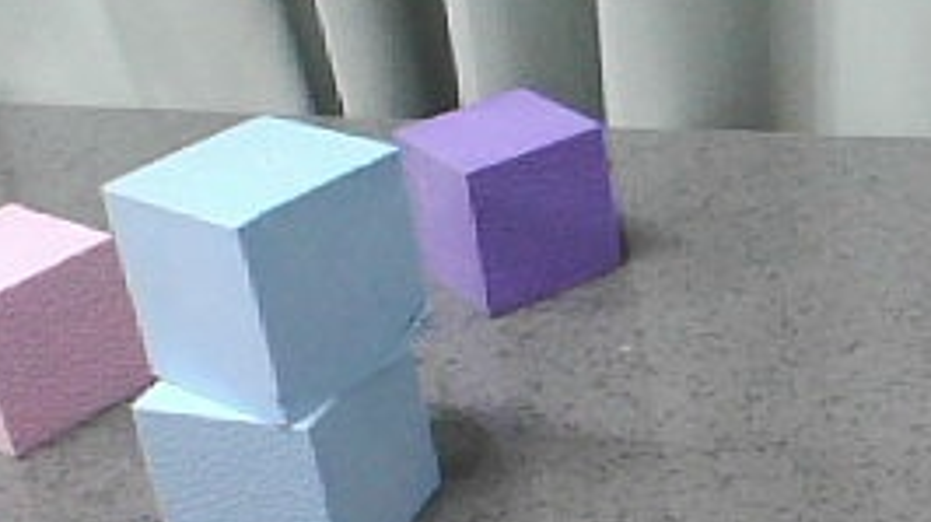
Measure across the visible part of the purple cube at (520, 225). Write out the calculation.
Real size ≈ 7.9 cm
Opposite edges: (493, 100), (537, 298)
Size in the image = √((537 − 493)² + (298 − 100)²) = 203 px
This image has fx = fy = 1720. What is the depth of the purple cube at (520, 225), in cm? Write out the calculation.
Depth = focal length × real size / size in the image = 1720 × 7.9 / 203 = 66.9 cm
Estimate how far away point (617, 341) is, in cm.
62.0
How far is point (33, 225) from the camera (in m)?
0.62
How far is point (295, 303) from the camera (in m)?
0.47
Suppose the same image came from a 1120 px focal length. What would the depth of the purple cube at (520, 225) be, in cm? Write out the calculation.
Depth = focal length × real size / size in the image = 1120 × 7.9 / 203 = 43.6 cm
